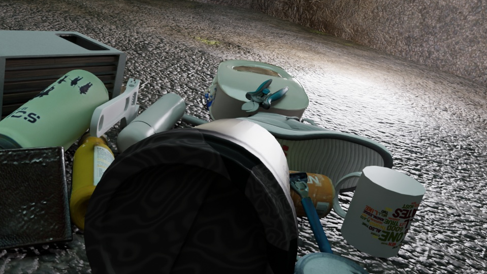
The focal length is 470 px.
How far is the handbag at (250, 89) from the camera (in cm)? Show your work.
Edge pixels: (204, 95), (306, 93)
True size across the view ≈ 20.6 cm
Size in the image = sqrt((306 - 204)^2 + (95 - 93)^2) = 102 px
Depth = focal length * true size / size in the image = 470 * 20.6 / 102 = 94.9 cm
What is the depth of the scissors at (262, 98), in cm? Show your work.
Edge pixels: (246, 112), (286, 86)
True size across the view ≈ 8.5 cm
Size in the image = sqrt((286 - 246)^2 + (112 - 86)^2) = 48 px
Depth = focal length * true size / size in the image = 470 * 8.5 / 48 = 83.2 cm
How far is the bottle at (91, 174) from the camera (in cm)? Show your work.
Edge pixels: (105, 141), (71, 220)
True size across the view ≈ 10.4 cm
Size in the image = sqrt((105 - 71)^2 + (220 - 141)^2) = 86 px
Depth = focal length * true size / size in the image = 470 * 10.4 / 86 = 56.8 cm
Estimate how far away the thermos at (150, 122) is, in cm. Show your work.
Edge pixels: (118, 151), (183, 99)
True size across the view ≈ 13.6 cm
Size in the image = sqrt((183 - 118)^2 + (151 - 99)^2) = 83 px
Depth = focal length * true size / size in the image = 470 * 13.6 / 83 = 77.0 cm
